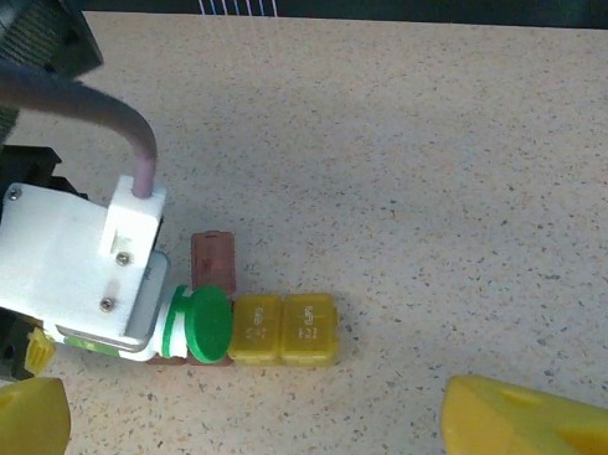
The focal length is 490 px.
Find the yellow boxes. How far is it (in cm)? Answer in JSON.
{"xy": [308, 329], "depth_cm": 26.5}
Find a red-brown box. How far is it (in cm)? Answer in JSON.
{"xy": [214, 256], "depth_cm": 30.2}
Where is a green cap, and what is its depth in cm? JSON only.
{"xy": [207, 324], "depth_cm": 24.1}
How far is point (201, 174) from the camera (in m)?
0.416
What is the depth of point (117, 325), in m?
0.189
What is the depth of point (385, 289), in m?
0.299
